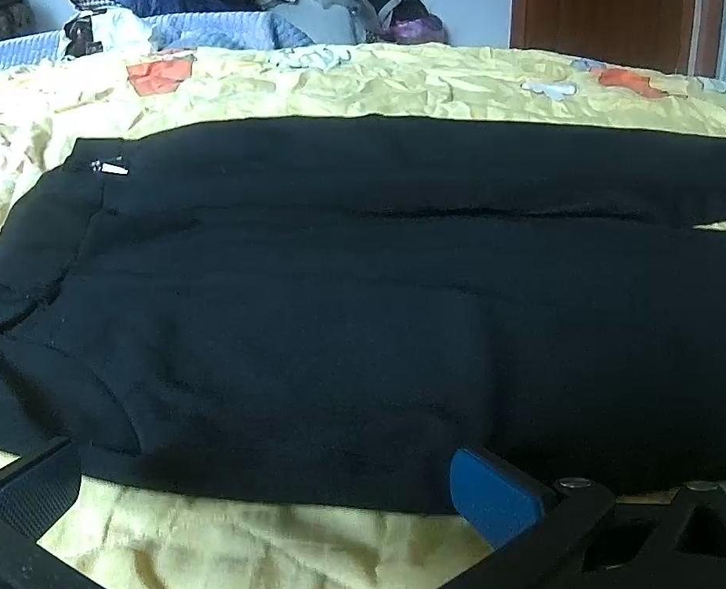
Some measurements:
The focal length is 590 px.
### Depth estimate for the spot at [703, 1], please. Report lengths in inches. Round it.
Its depth is about 48 in.

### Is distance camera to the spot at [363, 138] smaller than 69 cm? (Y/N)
Y.

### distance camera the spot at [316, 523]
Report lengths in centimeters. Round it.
Roughly 16 cm.

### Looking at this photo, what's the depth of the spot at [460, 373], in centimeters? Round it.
Looks like 21 cm.

